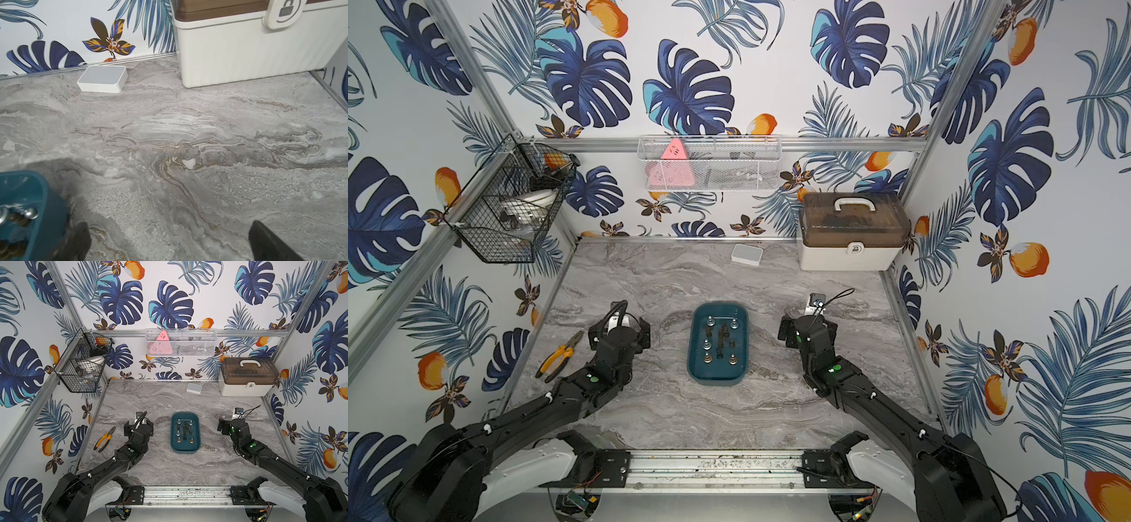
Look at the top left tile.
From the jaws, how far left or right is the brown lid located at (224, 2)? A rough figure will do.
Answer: right by 8cm
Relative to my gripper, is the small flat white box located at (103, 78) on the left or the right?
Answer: left
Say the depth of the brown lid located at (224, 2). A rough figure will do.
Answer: roughly 26cm
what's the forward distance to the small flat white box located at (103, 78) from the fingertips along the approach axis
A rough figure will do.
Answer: roughly 35cm
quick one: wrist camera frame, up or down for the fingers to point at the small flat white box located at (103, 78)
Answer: up
